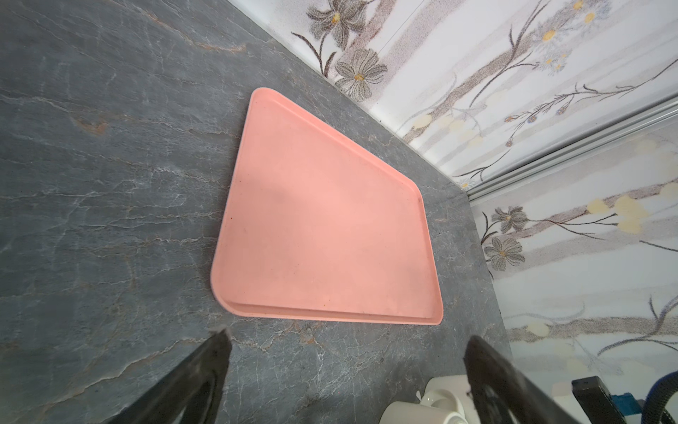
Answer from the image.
(1) Sideways adjustment for the pink tray at [323, 245]? Tell me briefly.
Solution: Roughly 2.6cm to the left for the pink tray at [323, 245].
(2) Forward distance along the tool axis, fingertips to the pink tray at [323, 245]? Tell me briefly.
Solution: 18.9cm along the approach axis.
